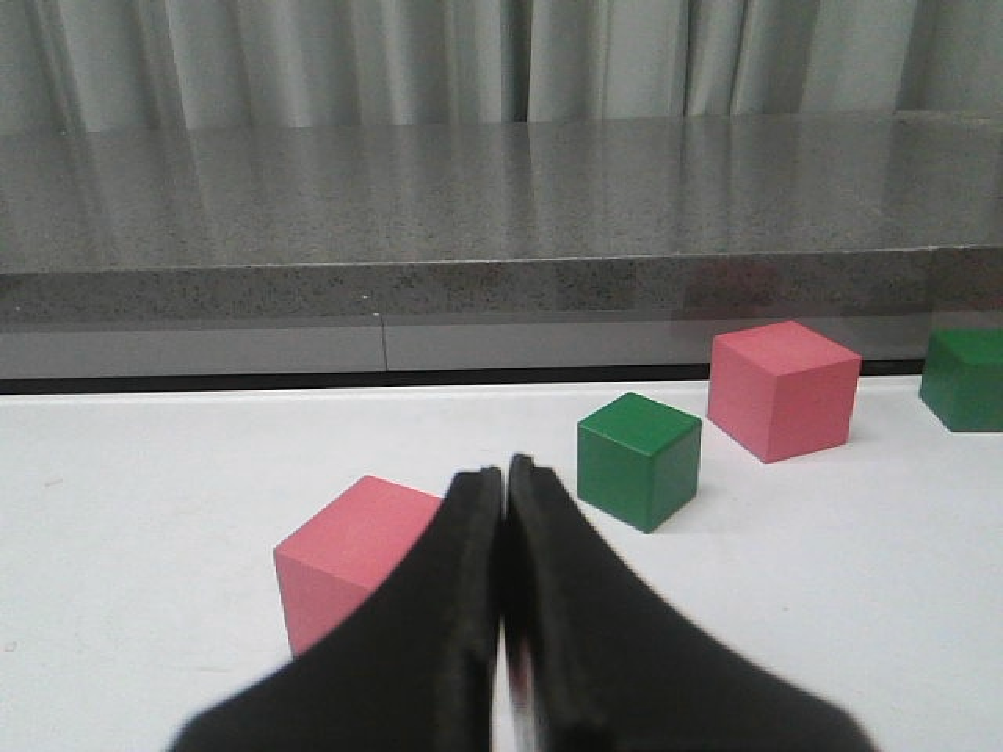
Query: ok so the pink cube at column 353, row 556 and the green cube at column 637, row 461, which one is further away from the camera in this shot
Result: the green cube
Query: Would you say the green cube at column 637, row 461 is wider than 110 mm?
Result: no
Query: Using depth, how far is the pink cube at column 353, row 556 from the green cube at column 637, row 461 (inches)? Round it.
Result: 6 in
